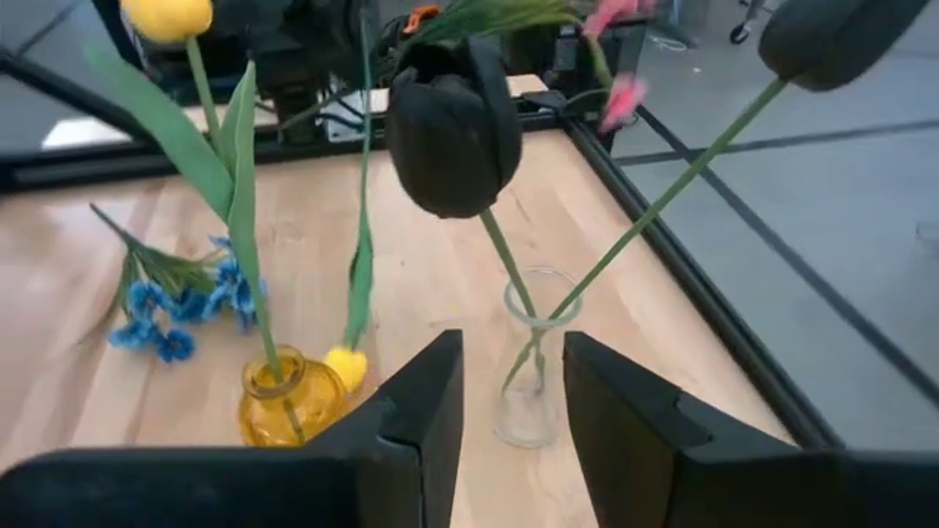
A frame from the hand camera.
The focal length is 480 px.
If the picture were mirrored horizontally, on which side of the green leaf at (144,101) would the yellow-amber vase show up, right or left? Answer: Left
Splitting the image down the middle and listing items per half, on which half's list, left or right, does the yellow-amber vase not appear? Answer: Right
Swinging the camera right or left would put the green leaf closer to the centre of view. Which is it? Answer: Left
